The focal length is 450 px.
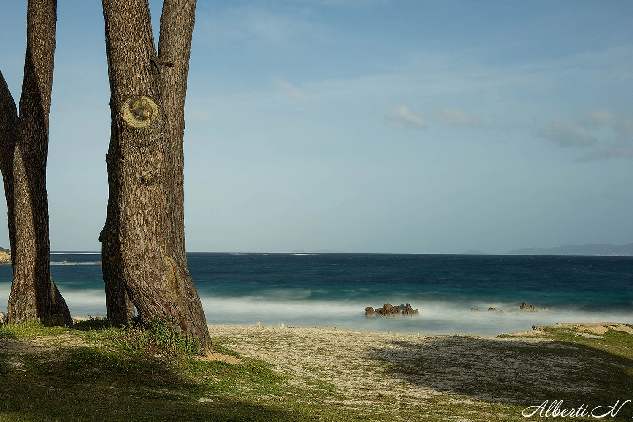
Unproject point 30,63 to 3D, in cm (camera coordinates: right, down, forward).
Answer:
(-586, -304, 920)

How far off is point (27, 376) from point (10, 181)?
5455 millimetres

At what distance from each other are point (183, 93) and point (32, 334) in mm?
4917

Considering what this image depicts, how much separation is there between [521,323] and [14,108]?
1037 inches

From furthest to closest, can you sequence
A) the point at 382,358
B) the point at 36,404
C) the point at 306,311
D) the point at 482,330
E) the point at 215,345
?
the point at 306,311 > the point at 482,330 > the point at 382,358 > the point at 215,345 > the point at 36,404

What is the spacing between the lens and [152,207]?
6.91m

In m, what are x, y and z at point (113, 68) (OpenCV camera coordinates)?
(-3.19, -2.23, 7.04)

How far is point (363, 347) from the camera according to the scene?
12.0m

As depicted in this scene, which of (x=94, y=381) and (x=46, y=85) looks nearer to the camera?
(x=94, y=381)

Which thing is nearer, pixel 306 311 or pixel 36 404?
pixel 36 404

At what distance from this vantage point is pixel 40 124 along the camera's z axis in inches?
364

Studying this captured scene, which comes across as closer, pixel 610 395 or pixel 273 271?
pixel 610 395

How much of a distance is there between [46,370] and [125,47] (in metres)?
4.79

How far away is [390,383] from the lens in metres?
8.32

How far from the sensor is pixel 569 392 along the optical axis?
8094mm

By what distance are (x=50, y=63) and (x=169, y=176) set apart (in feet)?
15.3

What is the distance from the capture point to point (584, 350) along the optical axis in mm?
12180

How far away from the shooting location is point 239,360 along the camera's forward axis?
7988 mm

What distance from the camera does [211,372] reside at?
6969 millimetres

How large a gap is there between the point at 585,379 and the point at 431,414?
511 centimetres

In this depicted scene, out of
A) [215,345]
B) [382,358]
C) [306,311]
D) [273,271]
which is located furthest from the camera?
[273,271]

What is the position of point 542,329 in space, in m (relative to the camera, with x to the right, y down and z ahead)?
(8.09, 4.26, 16.06)

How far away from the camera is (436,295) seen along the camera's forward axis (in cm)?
4134
